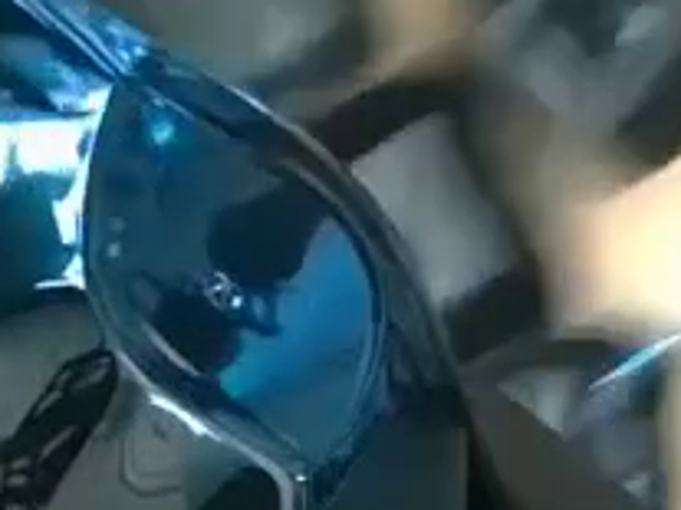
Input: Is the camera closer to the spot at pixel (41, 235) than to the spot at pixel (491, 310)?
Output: yes
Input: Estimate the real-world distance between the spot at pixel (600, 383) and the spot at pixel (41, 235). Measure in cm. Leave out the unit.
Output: 23.9
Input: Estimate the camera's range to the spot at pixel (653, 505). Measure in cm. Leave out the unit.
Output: 32.3
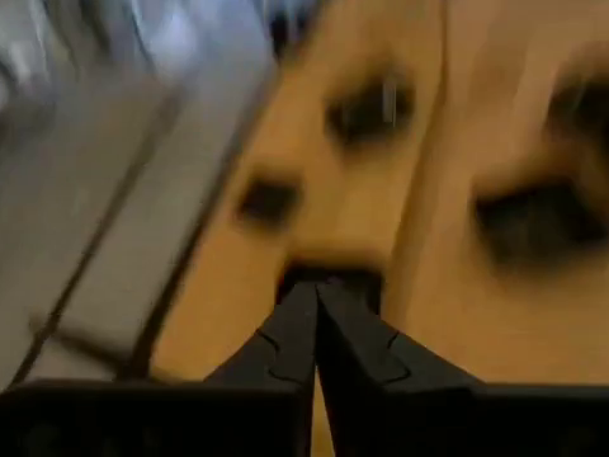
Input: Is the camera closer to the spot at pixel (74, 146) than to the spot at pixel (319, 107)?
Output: no
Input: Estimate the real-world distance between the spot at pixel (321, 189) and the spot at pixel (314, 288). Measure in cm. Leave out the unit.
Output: 33.4
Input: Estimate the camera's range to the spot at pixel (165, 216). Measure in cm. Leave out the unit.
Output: 160.8
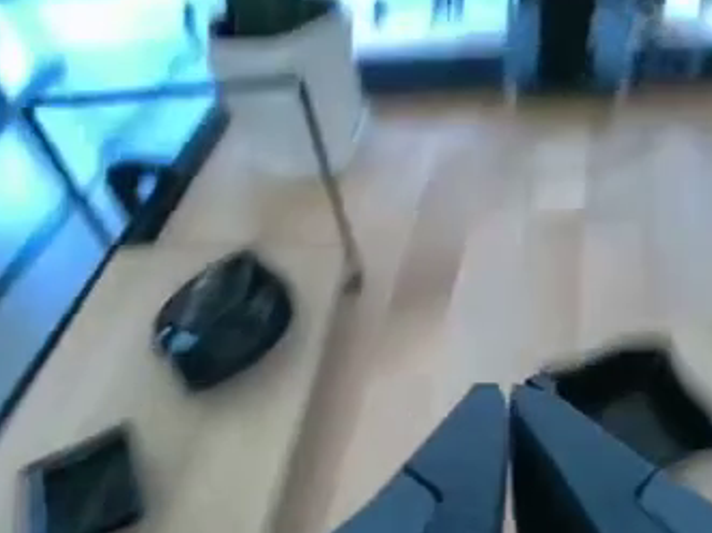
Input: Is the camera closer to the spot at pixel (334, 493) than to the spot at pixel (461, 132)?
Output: yes
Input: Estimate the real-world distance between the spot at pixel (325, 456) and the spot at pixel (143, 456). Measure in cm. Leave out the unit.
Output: 11.1
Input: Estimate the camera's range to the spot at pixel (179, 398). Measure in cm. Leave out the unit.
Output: 45.5
